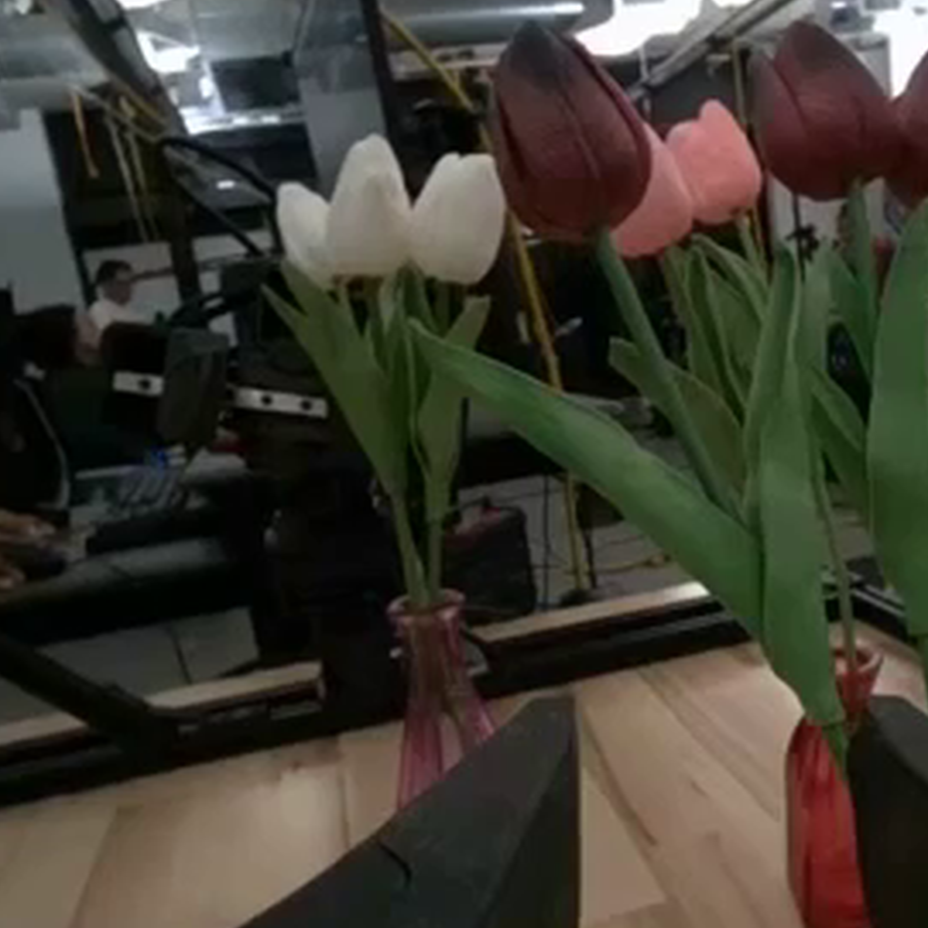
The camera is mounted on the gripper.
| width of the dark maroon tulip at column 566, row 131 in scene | 1.2 inches |
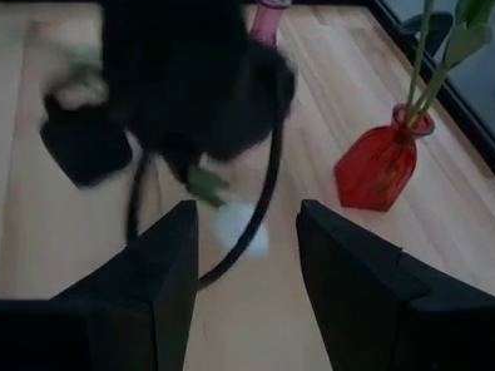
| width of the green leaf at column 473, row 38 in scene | 0.7 inches |
